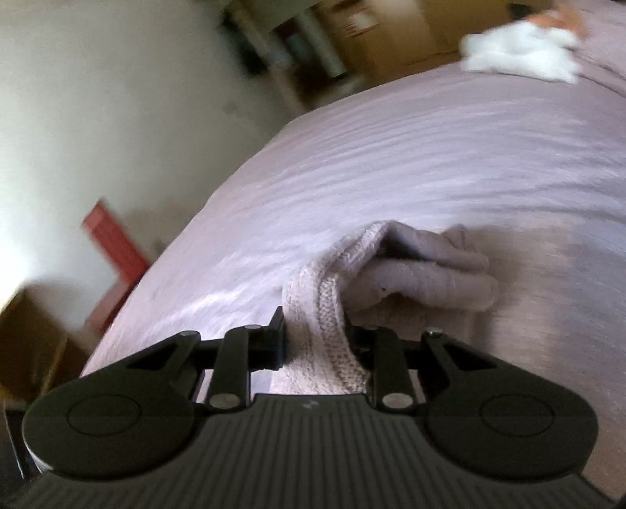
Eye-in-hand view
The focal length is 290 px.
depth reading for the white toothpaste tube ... Not in view
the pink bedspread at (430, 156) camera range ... 51 centimetres
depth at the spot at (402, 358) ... 8 centimetres
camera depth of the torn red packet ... Torn red packet not visible
